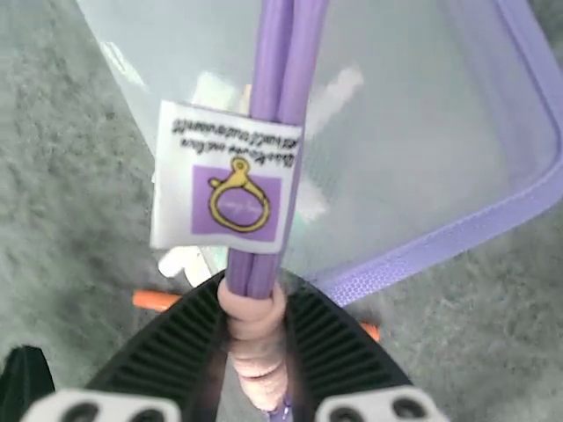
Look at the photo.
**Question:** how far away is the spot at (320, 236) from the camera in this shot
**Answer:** ~21.7 cm

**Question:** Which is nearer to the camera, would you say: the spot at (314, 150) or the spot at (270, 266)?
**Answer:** the spot at (270, 266)

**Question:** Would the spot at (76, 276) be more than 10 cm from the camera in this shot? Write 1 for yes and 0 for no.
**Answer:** 1

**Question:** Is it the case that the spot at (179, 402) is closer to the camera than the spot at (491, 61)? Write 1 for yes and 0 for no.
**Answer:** 1

